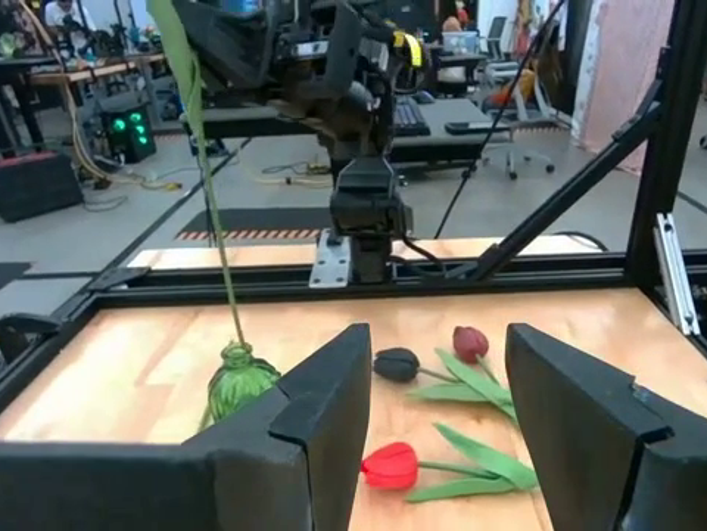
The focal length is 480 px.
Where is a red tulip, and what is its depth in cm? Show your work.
Location: (391, 465)
Edge pixels: (389, 444), (389, 488)
Size in pixels = 488 - 444 = 44 px
Actual size ≈ 3.2 cm
Distance = focal length × actual size / size in pixels = 480 × 3.2 / 44 = 34.9 cm
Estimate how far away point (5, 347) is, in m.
0.56
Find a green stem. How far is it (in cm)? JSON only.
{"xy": [447, 466], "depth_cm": 38.6}
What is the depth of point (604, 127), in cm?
409.0
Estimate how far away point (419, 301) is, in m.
0.63
